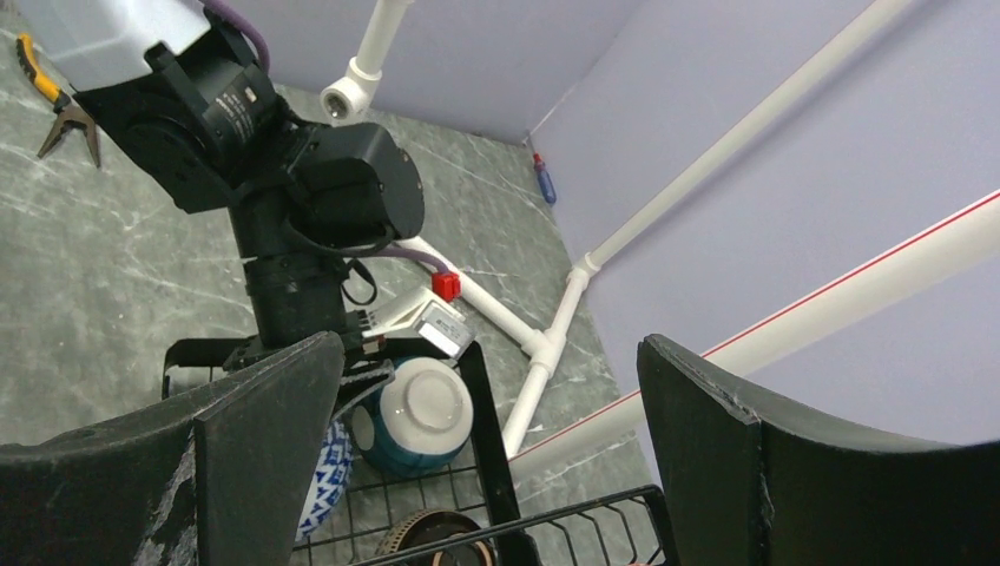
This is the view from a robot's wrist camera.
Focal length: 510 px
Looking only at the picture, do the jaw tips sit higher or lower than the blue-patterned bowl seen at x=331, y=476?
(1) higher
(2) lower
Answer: (1)
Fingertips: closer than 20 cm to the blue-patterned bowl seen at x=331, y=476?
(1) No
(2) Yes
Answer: (1)
